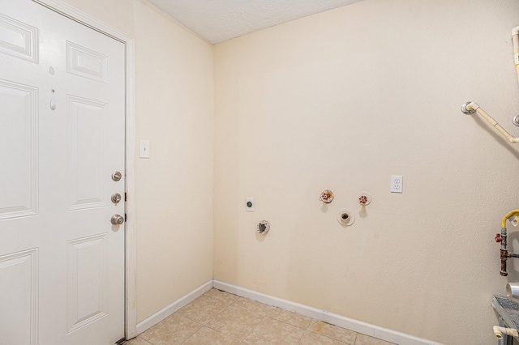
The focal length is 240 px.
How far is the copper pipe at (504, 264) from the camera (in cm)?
133.4
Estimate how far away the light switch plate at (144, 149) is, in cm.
174.6
